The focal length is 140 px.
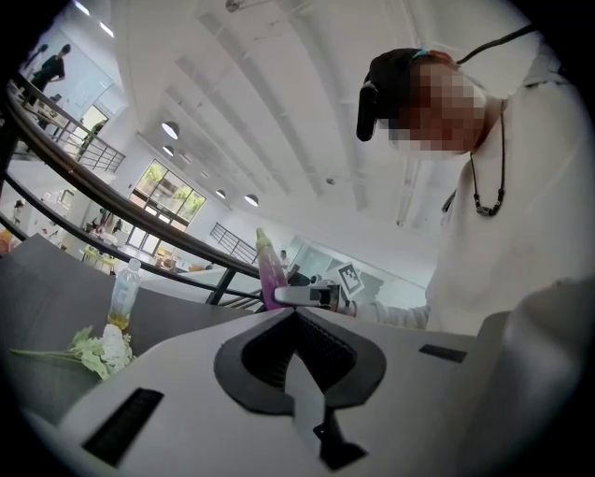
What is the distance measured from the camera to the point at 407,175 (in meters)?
1.93

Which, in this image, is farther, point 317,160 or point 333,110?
point 317,160

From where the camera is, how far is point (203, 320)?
0.51 metres

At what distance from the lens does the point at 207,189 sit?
19.463 ft

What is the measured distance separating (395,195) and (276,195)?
462.6cm

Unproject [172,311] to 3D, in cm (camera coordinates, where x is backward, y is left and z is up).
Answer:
(-40.9, 49.3, -29.2)

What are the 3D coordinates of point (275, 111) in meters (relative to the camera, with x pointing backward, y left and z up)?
(-2.432, 0.479, 2.759)

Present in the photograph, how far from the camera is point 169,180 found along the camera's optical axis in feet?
15.63

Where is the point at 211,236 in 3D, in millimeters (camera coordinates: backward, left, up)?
(-6878, 4607, 121)

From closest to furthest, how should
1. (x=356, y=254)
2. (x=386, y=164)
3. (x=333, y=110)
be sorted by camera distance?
(x=333, y=110) → (x=386, y=164) → (x=356, y=254)

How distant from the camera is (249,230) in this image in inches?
239.95

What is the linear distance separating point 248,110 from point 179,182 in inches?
199.50

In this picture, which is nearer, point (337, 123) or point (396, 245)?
point (337, 123)

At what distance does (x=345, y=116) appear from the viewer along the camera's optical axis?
187.1 centimetres

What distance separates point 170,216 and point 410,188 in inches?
346.90

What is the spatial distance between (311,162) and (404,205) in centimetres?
252.3

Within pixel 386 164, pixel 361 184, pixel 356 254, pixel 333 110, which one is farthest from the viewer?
pixel 356 254

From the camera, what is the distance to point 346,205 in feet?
14.21

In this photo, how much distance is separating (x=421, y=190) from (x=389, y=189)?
0.82m

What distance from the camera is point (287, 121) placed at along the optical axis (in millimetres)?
2629

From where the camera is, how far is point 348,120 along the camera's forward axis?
6.303ft

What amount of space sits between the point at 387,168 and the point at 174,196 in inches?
319.76

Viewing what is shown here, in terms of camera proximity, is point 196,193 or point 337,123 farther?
point 196,193
